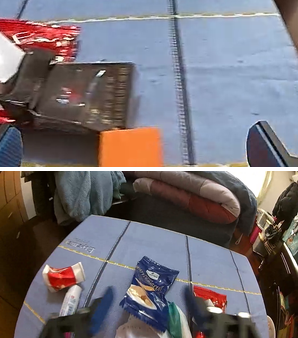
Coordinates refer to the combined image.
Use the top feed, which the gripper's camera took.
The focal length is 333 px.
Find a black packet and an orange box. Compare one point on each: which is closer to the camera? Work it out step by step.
Black packet: pixel (83, 95), depth ≈ 22.3 cm
Orange box: pixel (131, 164), depth ≈ 17.6 cm
Comparison: 17.6 < 22.3
Answer: orange box
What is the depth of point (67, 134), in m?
0.233
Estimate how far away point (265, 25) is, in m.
0.302
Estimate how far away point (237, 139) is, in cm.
21.7
